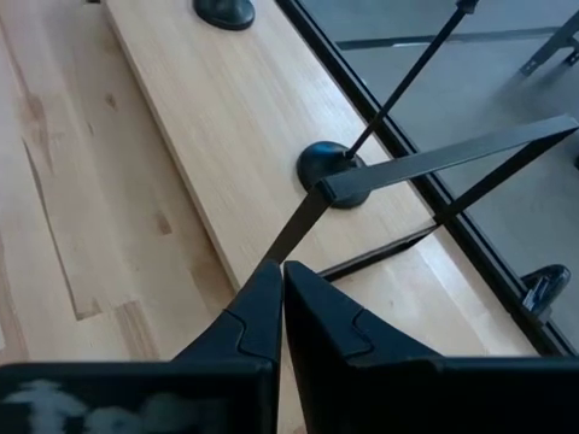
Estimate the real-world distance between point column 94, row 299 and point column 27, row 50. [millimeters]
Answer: 270 mm
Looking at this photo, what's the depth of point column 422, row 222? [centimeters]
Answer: 36 cm
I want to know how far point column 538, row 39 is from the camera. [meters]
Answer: 3.07 m
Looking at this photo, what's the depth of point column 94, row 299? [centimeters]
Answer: 27 cm
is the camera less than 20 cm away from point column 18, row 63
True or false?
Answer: false
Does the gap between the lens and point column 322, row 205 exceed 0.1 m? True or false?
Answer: true
